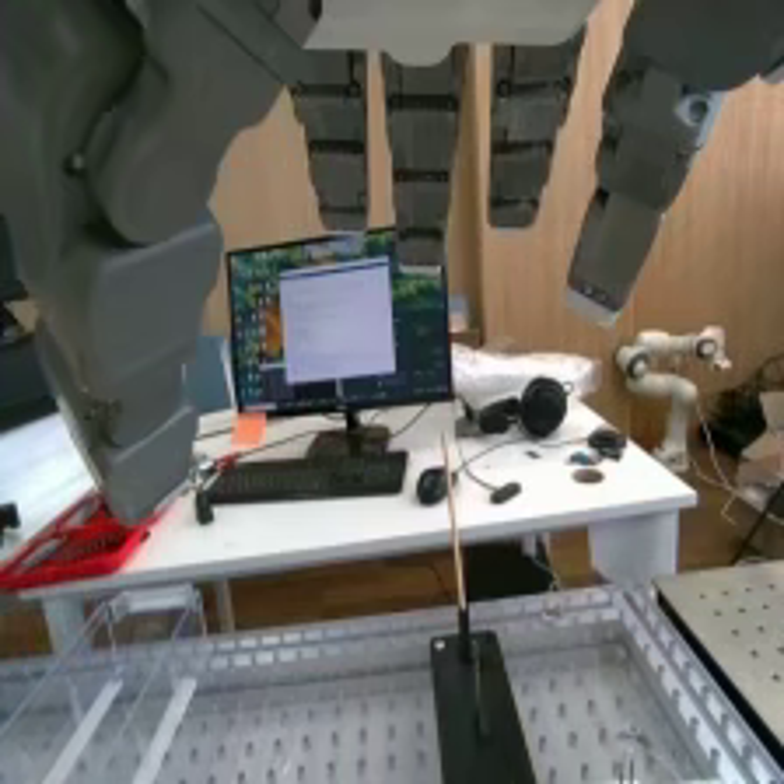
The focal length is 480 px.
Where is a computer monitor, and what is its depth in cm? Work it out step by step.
Pixel: (323, 323)
Edge pixels: (231, 347), (445, 335)
Size in pixels = √((445 − 231)² + (347 − 335)²) = 214 px
Physical size ≈ 52.7 cm
Distance from the camera = focal length × physical size ÷ size in pixels = 480 × 52.7 ÷ 214 = 118.2 cm
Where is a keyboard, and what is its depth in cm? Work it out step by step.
Pixel: (362, 474)
Edge pixels: (214, 484), (403, 473)
Size in pixels = √((403 − 214)² + (484 − 473)²) = 189 px
Physical size ≈ 42.4 cm
Distance from the camera = focal length × physical size ÷ size in pixels = 480 × 42.4 ÷ 189 = 107.7 cm
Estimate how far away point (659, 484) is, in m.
0.87
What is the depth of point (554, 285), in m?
2.63
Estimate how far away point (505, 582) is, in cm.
113.2
